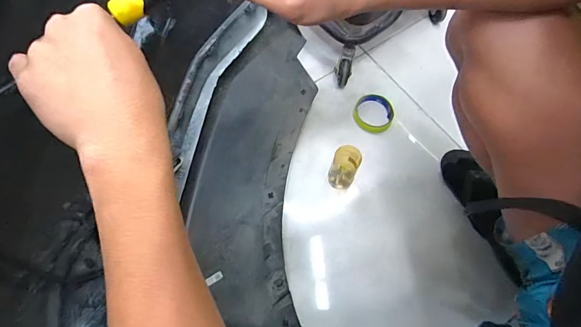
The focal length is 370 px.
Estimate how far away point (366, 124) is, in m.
0.810
